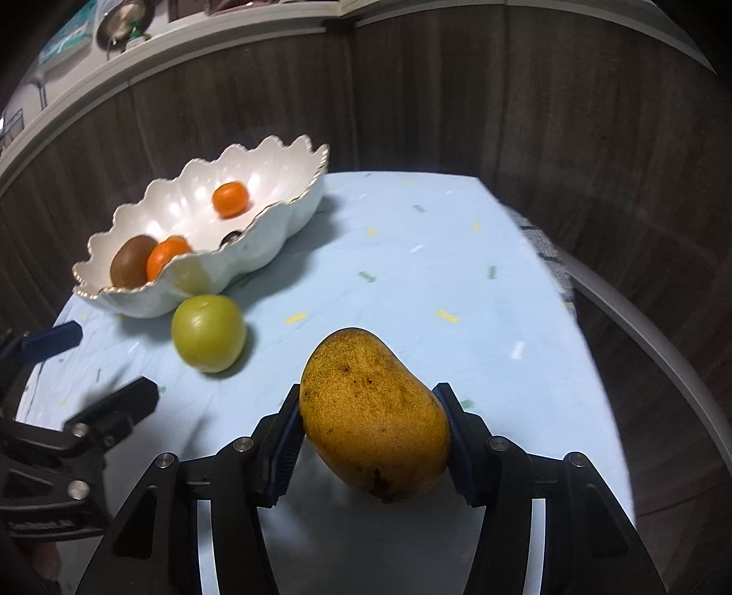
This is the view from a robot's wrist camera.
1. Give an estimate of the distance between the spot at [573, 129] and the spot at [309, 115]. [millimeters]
492
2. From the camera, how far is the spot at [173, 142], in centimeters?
35.1
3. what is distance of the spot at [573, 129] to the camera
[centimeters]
19.3
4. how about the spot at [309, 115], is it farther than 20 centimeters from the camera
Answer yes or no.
Yes.
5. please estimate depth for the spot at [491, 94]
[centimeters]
25.1
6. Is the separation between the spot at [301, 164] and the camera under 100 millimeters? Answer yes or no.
No.
